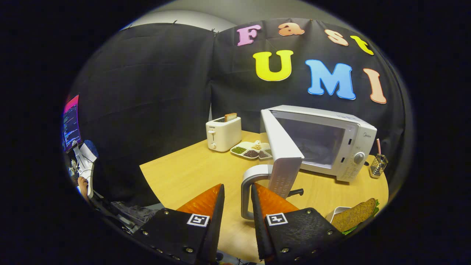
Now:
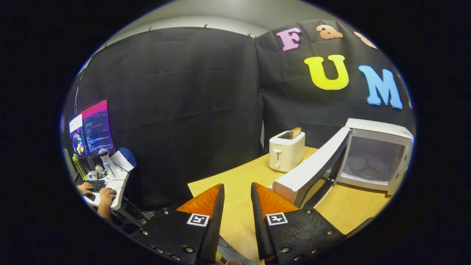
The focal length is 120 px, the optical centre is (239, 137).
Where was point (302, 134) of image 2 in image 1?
[237, 118]
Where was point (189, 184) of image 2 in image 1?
[141, 167]
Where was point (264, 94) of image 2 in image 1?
[213, 84]
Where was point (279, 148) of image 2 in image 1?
[212, 130]
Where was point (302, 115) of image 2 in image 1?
[245, 103]
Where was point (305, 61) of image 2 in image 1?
[254, 55]
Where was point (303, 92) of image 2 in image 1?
[247, 83]
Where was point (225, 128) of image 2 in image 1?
[173, 116]
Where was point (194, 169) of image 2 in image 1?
[148, 155]
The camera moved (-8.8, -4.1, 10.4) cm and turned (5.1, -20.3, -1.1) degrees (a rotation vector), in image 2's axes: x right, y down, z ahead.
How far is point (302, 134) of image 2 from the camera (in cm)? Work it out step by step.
In image 1: (237, 118)
Lens distortion: too large to triangulate
Depth by eye ≈ 56.0 cm
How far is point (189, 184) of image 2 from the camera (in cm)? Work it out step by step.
In image 1: (141, 167)
Lens distortion: too large to triangulate
Depth by eye ≈ 45.4 cm
